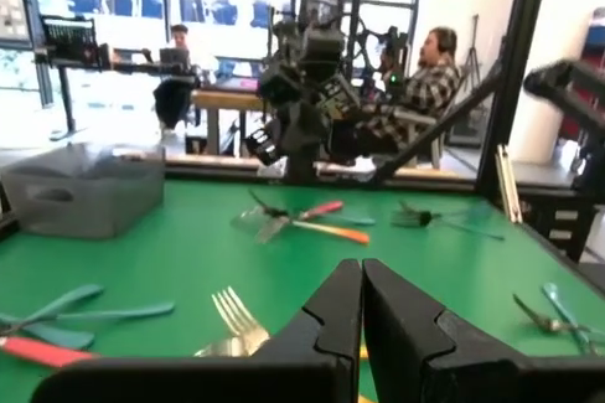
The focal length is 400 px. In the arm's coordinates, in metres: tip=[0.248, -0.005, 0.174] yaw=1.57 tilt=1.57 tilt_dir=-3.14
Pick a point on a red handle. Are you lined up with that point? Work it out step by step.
Red handle: pixel (53, 356)
Spot straight below the gripper: below the picture
Error right in the picture: about -0.203 m
Error up in the picture: about 0.148 m
Picture right, in the arm's axes = (cos(yaw), sin(yaw)) = (cos(1.57), sin(1.57)) = (0.001, 1.000)
Picture up, in the arm's axes = (-sin(yaw), cos(yaw)) = (-1.000, 0.001)
Move = error right * picture right + error up * picture up = -0.203 * (0.001, 1.000) + 0.148 * (-1.000, 0.001) = (-0.148, -0.203) m
Target = tip + move = (0.248, -0.005) + (-0.148, -0.203) = (0.100, -0.208) m
Distance to move = sqrt((-0.148)^2 + (-0.203)^2) = 0.251 m
Lined up (within 0.02 m)? 0.251 >= 0.02, so no
